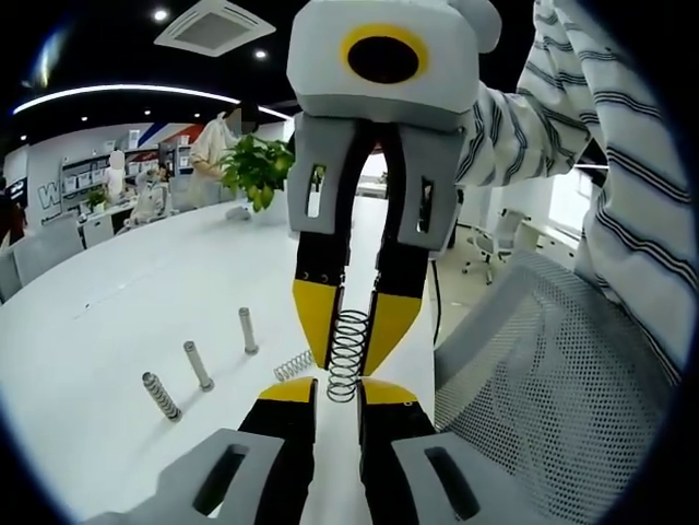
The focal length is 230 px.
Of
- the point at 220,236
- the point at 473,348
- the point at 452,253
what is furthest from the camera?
the point at 452,253

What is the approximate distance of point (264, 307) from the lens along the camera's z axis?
1.090 ft

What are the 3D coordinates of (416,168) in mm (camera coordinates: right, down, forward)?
(34, -47, 95)

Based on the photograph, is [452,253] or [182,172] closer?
[452,253]

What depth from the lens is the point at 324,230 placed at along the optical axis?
0.102m

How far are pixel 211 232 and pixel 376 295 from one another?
2.510ft

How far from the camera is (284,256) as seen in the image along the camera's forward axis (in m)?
0.525

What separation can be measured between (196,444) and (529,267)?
35.6cm

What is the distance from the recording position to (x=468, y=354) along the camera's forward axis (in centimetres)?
23.1

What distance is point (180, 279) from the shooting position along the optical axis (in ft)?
1.254

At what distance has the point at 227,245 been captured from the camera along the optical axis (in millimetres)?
571

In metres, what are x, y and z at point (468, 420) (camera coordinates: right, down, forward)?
(0.128, 0.152, 0.176)

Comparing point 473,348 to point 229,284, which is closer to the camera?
point 473,348

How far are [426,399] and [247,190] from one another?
2.350 ft

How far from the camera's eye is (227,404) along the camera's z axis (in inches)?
6.89

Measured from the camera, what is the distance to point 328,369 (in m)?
0.113

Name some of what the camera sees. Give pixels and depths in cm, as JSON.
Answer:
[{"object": "loose spring", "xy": [293, 364], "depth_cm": 22.8}]

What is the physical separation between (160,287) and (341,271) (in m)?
0.429
